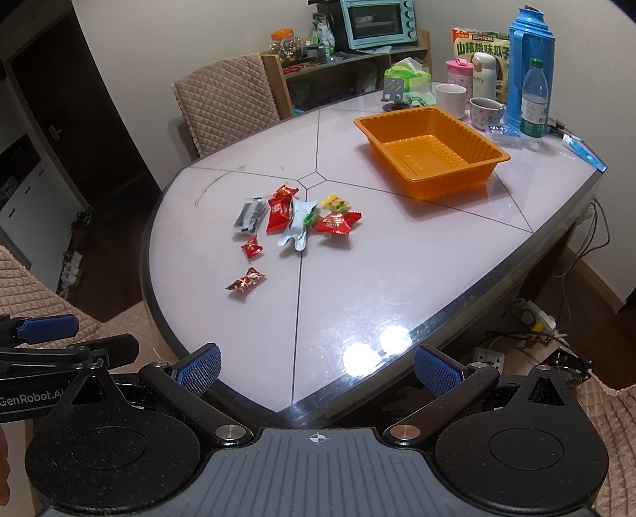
Input: Measured from the camera, is point (418, 57) farther than the empty orange tray at pixel (431, 153)? Format: JSON
Output: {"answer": true}
Input: How far apart are the toaster oven at pixel (377, 22) and the empty orange tray at pixel (431, 153) in real space, point to point, in centimetres? Format: JSON
Output: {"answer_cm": 120.5}
Input: What's the camera depth reading for the toaster oven at pixel (377, 22), in centimetres? Format: JSON
Output: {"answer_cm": 111.8}
Input: Depth reading at point (169, 354), in centimetres? Format: JSON
Output: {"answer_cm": 39.6}
Input: Is the pale table at pixel (398, 270) or point (560, 335) the nearer one? Format: JSON
Output: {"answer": "pale table at pixel (398, 270)"}
Input: I'm checking: point (220, 381) further than 14 centimeters from the camera? Format: JSON
Output: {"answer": true}
Input: What's the distance to point (251, 381) from the camera position, in centimetres? Format: JSON
Output: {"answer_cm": 34.1}
